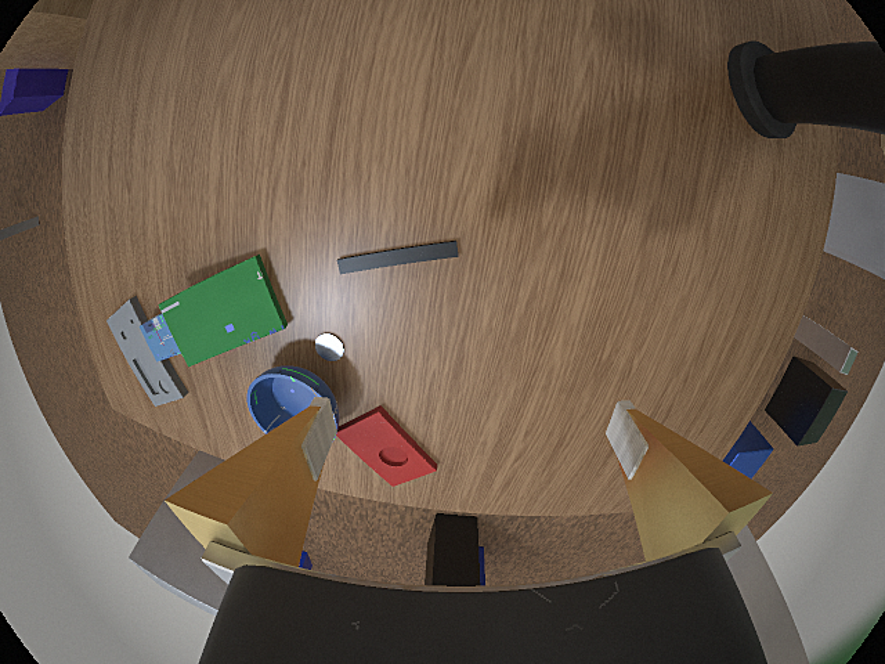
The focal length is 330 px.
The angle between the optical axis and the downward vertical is 26 degrees.
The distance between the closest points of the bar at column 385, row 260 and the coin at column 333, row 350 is 0.05 m.
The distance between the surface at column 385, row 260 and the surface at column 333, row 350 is 0.09 m.
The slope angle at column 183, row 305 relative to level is 15 degrees.
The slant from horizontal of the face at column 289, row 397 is 0 degrees.
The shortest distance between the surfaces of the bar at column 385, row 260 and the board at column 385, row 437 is 0.12 m.
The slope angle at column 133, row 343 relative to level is 1 degree.
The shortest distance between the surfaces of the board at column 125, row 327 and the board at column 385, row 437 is 0.18 m.
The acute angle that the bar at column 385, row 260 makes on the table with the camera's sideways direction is 8 degrees.
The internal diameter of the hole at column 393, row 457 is 0.03 m.
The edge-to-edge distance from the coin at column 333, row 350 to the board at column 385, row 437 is 0.05 m.
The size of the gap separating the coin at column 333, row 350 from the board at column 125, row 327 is 0.19 m.
